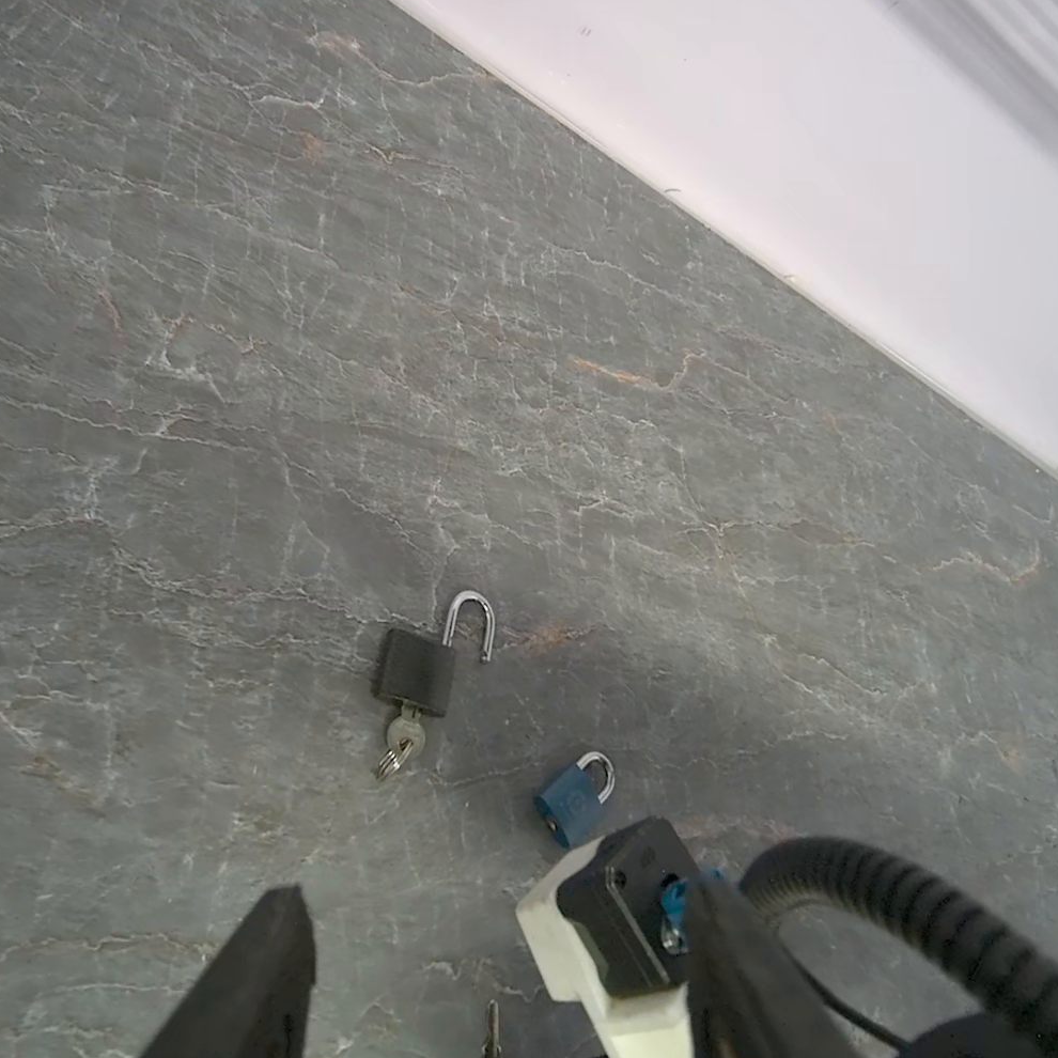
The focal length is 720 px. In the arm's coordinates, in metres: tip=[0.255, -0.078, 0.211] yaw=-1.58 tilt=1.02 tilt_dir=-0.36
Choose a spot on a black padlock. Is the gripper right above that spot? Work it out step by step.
Black padlock: at (413, 673)
Where the gripper would land: (198, 922)
Offset right in the picture ≈ 0.072 m
Offset up in the picture ≈ 0.088 m
Picture right, in the arm's axes = (cos(yaw), sin(yaw)) = (cos(-1.58), sin(-1.58)) = (-0.009, -1.000)
Picture up, in the arm's axes = (-sin(yaw), cos(yaw)) = (1.000, -0.009)
Move = offset right × picture right + offset up × picture up = 0.072 × (-0.009, -1.000) + 0.088 × (1.000, -0.009) = (0.087, -0.073) m
New position = tip + move = (0.255, -0.078) + (0.087, -0.073) = (0.342, -0.151) m
Length of the move = √(0.087² + (-0.073)²) = 0.114 m
Lined up (within 0.02 m)? 0.114 ≥ 0.02, so no
